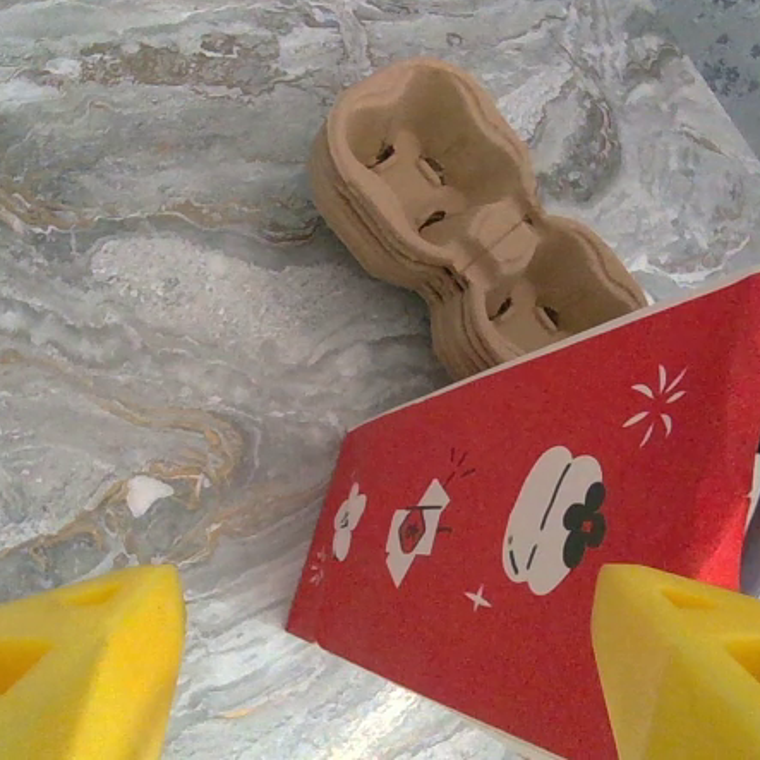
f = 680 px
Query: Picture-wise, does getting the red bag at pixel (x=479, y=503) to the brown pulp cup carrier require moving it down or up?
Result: Up.
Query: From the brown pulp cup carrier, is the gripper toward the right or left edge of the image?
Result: Left.
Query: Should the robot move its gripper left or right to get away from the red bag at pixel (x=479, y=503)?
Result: Left.
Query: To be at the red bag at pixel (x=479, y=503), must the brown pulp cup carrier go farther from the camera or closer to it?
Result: Closer.
